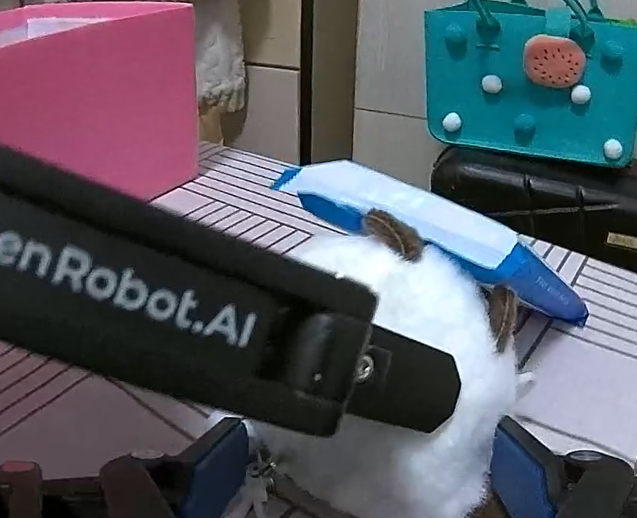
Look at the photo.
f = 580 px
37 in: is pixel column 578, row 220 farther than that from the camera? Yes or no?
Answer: No.
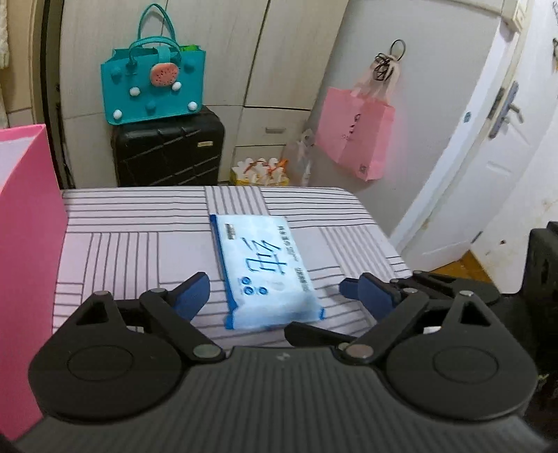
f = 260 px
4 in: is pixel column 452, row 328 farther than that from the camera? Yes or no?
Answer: No.
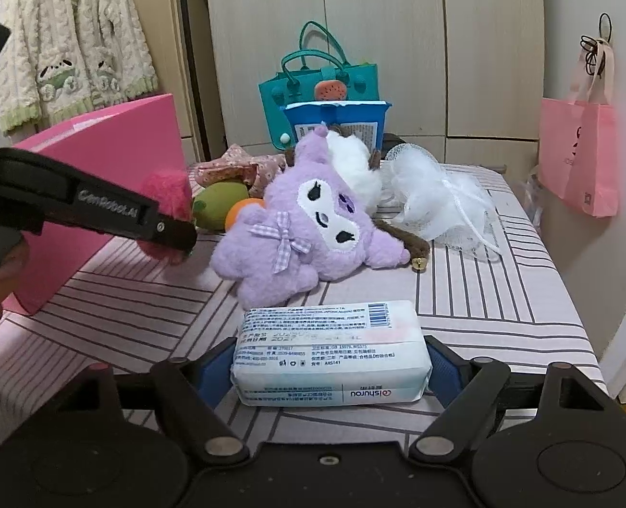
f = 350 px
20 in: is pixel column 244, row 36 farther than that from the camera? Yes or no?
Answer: Yes.
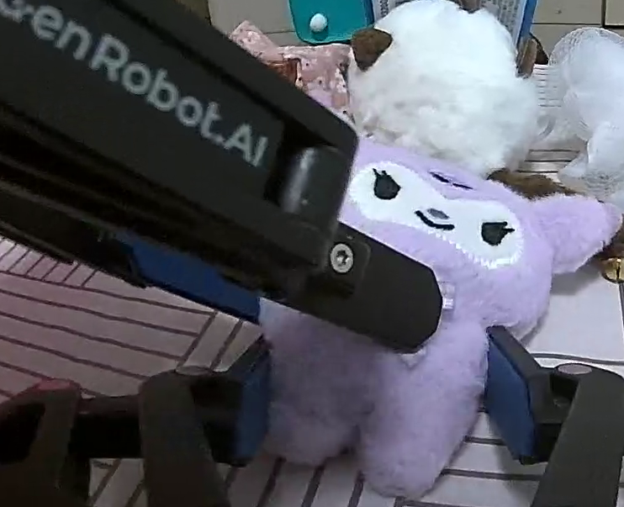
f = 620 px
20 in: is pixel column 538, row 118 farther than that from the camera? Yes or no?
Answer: No.
